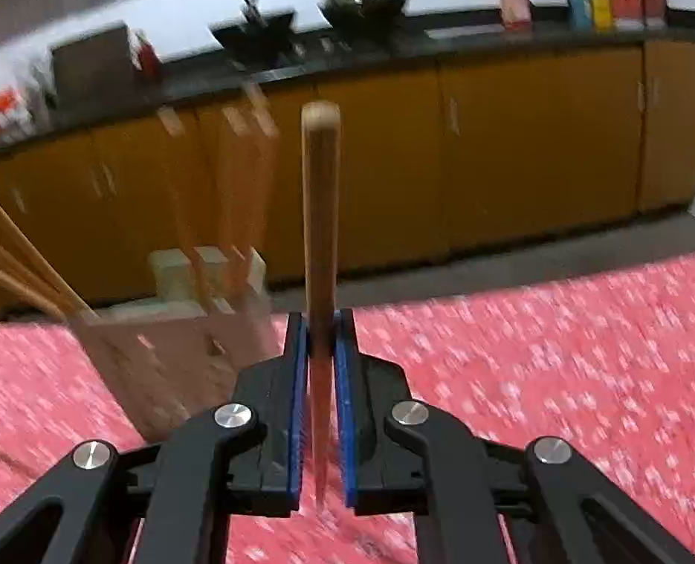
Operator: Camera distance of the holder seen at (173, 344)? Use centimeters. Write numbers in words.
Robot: Twenty-seven centimetres
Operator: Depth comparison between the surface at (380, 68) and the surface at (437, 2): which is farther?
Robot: The surface at (437, 2)
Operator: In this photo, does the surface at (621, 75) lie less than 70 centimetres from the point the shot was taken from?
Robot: No
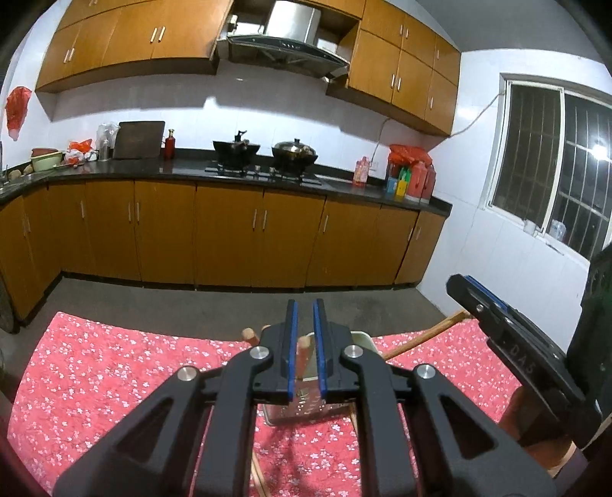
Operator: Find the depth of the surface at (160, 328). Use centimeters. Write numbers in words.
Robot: One hundred six centimetres
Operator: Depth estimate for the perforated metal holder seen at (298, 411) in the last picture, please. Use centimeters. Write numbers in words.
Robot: Twenty-seven centimetres
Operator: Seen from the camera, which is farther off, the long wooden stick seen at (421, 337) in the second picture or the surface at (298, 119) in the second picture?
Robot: The surface at (298, 119) in the second picture
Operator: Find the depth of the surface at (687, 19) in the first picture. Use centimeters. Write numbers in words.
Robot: One hundred twenty-five centimetres
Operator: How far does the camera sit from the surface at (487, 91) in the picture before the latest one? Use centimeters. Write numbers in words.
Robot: One hundred thirty centimetres
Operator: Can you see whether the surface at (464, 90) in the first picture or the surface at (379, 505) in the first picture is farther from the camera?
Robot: The surface at (464, 90) in the first picture
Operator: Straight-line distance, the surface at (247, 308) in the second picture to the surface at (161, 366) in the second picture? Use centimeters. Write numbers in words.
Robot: One hundred fourteen centimetres
